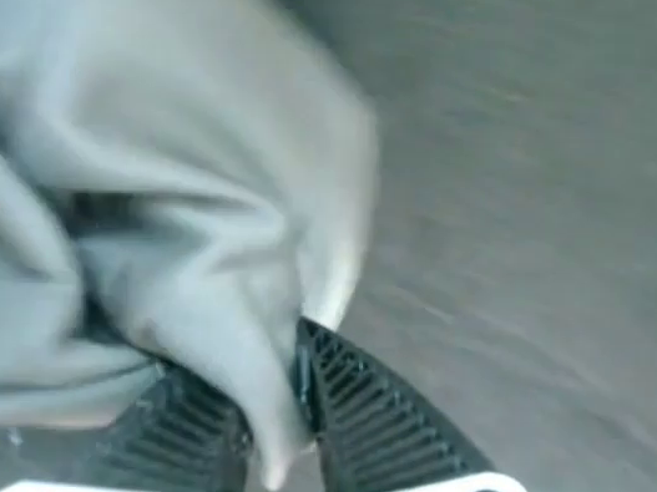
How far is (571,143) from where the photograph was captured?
148mm

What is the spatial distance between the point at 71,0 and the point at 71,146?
31mm

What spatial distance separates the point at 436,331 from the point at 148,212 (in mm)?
92

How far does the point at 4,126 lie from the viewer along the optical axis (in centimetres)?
12.3

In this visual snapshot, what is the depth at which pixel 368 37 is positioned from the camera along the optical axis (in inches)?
5.49

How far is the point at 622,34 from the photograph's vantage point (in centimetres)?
13.7

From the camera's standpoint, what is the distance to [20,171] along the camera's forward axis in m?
0.12

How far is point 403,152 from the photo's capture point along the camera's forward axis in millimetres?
150

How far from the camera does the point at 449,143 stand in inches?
5.87

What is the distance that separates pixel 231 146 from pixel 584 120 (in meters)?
0.09

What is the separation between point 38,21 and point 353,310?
107 mm

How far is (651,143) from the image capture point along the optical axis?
0.485 ft

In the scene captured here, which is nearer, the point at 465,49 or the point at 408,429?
the point at 408,429

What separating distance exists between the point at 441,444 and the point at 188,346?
53 millimetres

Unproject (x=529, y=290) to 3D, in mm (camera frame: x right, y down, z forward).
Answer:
(59, 13, 164)

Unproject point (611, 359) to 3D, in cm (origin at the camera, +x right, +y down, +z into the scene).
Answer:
(8.7, 3.5, 17.3)

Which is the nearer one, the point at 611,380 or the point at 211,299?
the point at 211,299

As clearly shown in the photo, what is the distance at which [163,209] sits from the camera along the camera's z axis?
124mm

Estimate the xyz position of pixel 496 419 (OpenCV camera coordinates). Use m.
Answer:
(0.054, 0.056, 0.182)

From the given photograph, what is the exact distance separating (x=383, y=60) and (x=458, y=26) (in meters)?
0.02

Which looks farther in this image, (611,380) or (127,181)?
(611,380)
